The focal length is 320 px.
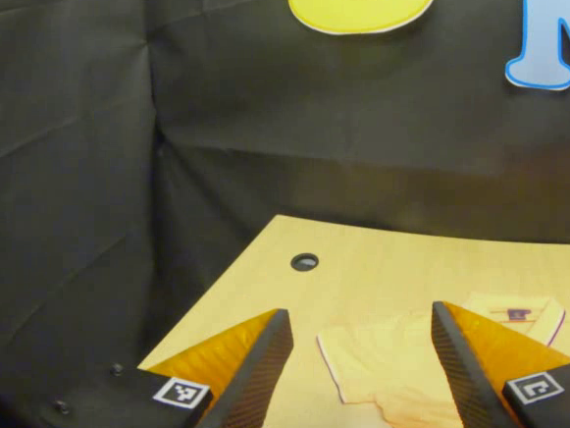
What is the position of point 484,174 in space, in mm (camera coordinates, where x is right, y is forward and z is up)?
(389, 523, 81)

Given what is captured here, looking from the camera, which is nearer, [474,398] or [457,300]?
[474,398]

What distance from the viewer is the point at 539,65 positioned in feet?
1.148

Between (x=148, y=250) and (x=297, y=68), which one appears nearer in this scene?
(x=297, y=68)

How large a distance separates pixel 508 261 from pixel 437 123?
0.361 metres

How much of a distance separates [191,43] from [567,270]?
1.115 meters

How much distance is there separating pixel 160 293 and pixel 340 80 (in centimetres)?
98.7

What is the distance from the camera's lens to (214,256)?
1.098 metres

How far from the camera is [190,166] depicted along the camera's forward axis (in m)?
0.939

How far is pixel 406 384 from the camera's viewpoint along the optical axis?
0.370m

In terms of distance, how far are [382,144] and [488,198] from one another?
261 mm

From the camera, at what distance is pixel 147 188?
0.991 metres

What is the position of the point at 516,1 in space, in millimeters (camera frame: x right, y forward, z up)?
(382, 309, 418)

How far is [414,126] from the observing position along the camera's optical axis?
1.797ft

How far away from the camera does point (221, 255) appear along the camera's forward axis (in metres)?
1.079

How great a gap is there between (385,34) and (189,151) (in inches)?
26.10

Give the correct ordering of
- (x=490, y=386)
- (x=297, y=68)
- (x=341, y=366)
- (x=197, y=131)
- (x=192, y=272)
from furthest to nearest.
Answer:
(x=192, y=272) → (x=197, y=131) → (x=297, y=68) → (x=341, y=366) → (x=490, y=386)

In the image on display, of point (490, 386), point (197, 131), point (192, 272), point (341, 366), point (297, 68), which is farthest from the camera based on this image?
point (192, 272)

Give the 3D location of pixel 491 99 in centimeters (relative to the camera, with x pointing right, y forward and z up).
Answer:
(36.6, 44.0, 23.1)

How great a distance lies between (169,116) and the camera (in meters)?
0.891

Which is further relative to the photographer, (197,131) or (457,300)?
(197,131)

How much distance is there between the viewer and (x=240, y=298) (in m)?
0.591

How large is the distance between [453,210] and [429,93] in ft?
0.950
